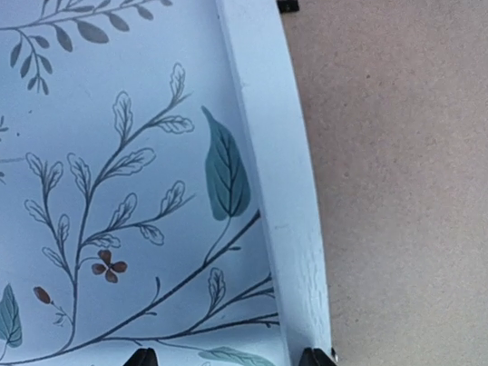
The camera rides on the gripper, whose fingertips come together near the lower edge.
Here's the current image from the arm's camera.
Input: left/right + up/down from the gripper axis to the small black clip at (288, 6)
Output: Right: 0.017 m, then up: 0.107 m.
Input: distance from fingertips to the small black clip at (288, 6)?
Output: ~0.114 m.
